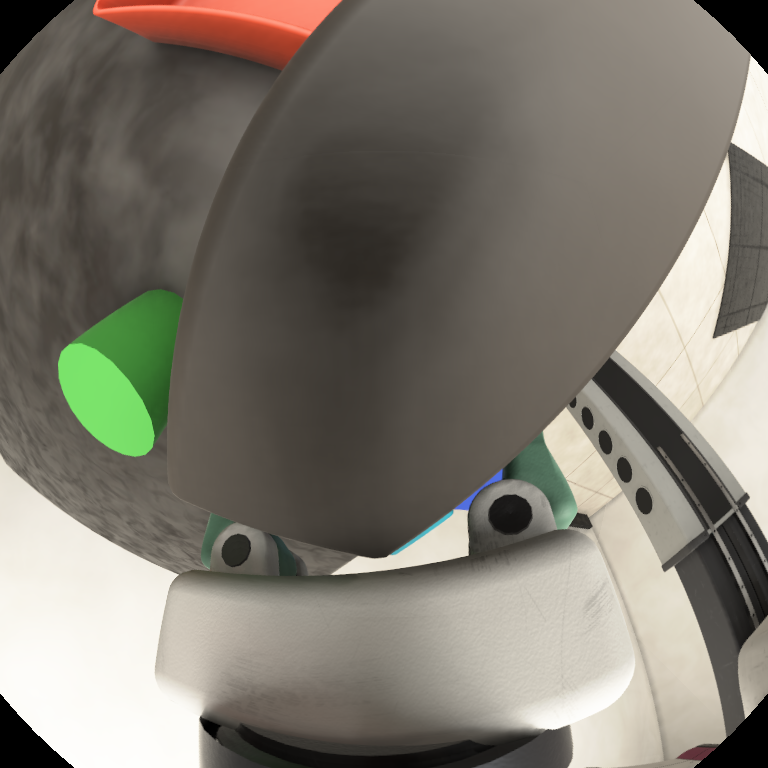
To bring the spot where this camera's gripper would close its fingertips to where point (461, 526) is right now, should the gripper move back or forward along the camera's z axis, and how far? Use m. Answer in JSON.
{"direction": "forward", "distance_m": 1.121}

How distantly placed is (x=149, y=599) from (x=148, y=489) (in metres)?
0.598

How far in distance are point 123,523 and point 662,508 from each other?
83.8 centimetres

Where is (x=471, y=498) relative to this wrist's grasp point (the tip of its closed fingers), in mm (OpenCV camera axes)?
(53, 71, 6)

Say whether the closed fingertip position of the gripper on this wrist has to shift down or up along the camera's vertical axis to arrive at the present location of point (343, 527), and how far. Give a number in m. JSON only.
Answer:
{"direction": "down", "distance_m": 0.033}

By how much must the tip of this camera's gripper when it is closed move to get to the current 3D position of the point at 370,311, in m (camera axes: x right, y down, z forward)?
(0.007, 0.007, -0.114)

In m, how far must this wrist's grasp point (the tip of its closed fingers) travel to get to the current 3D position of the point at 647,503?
0.579

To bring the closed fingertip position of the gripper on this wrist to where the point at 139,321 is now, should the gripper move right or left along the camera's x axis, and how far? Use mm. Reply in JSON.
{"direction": "left", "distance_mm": 95}

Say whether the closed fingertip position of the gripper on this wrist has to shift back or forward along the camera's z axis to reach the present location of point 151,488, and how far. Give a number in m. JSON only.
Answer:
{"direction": "forward", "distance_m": 0.079}

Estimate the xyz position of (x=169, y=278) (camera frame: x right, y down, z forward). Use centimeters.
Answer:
(-10.8, -5.3, 11.5)

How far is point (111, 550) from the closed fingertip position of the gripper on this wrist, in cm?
89.2

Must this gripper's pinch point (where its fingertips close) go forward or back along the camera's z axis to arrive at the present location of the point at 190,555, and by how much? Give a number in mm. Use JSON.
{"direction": "forward", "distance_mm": 172}

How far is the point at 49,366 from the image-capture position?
0.131 m

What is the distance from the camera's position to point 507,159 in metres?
0.015

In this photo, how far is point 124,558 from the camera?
464mm

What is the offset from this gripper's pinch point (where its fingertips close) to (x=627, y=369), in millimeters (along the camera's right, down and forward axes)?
(620, -24, 436)

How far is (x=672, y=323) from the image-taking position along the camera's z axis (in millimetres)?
962

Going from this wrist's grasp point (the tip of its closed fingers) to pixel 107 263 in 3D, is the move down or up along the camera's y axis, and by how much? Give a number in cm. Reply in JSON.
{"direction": "up", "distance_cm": 5.4}

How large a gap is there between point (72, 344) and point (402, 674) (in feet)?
0.457

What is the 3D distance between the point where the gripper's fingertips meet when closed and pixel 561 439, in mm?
1546
